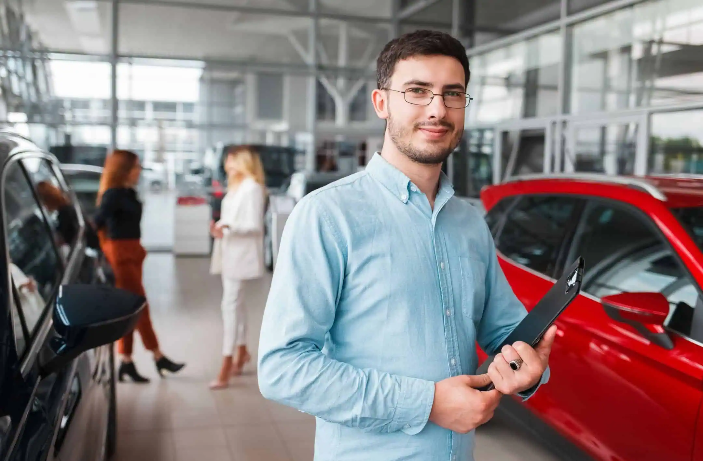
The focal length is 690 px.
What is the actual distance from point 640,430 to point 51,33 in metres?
11.0

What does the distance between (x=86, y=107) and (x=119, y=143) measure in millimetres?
762

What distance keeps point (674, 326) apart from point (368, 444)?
1562 millimetres

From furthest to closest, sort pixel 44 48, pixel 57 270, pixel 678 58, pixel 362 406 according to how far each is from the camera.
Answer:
pixel 44 48
pixel 678 58
pixel 57 270
pixel 362 406

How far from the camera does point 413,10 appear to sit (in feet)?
41.1

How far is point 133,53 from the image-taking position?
1150 cm

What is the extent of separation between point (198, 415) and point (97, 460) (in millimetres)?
2171

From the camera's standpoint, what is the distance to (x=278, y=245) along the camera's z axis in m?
9.94

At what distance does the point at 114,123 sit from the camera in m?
11.3

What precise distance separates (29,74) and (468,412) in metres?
11.5

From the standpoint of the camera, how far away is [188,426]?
4031mm

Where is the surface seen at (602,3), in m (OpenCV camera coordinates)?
(2.92, -2.64, 8.06)

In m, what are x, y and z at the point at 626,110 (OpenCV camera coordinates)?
(2.97, -1.30, 7.48)

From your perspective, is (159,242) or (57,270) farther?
(159,242)

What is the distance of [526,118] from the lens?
31.1 ft

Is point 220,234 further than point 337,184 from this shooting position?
Yes

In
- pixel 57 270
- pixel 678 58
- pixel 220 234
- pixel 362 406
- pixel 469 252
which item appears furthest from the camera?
pixel 678 58

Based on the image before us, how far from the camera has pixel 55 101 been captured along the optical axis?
1100 centimetres

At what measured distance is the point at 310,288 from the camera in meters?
1.30

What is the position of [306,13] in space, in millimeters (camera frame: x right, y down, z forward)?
(-811, -3904, 12453)

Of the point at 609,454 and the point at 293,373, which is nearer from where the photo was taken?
the point at 293,373

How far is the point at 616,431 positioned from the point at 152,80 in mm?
10592

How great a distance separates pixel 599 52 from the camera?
8133 mm
